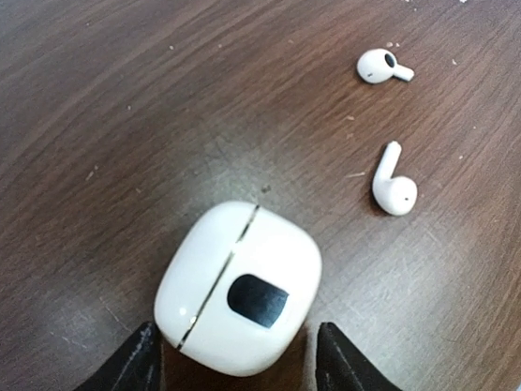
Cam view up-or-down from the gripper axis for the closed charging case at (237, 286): Up.
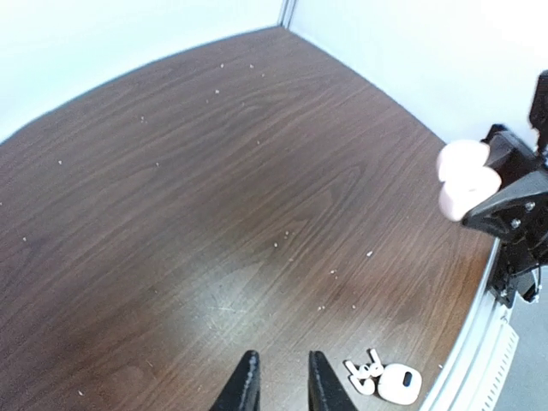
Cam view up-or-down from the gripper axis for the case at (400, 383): Down.
